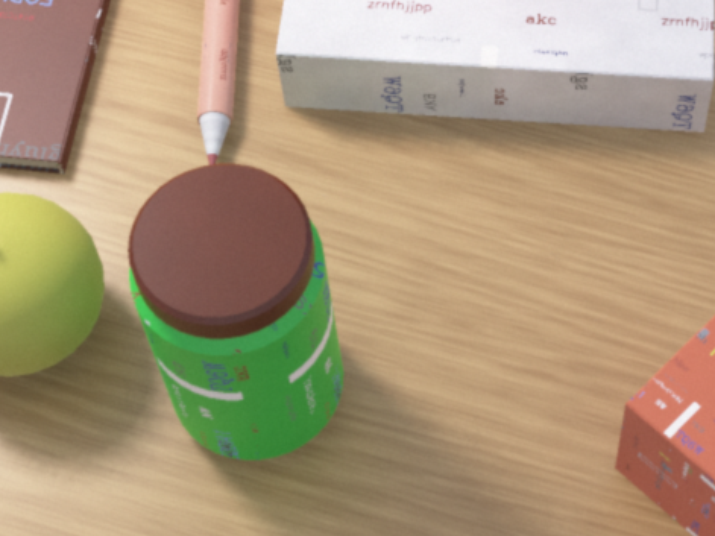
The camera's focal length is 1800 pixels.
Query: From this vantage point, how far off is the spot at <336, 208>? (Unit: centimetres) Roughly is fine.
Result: 77 cm
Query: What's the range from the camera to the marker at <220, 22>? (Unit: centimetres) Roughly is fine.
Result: 80 cm
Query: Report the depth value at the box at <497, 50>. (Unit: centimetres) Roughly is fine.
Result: 75 cm
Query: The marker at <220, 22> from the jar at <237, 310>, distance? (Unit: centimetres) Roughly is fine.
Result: 23 cm
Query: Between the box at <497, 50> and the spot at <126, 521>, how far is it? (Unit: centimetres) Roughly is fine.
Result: 24 cm
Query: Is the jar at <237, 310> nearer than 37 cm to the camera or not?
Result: no
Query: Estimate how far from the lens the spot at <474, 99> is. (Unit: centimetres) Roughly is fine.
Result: 77 cm
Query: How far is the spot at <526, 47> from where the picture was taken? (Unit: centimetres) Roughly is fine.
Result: 75 cm
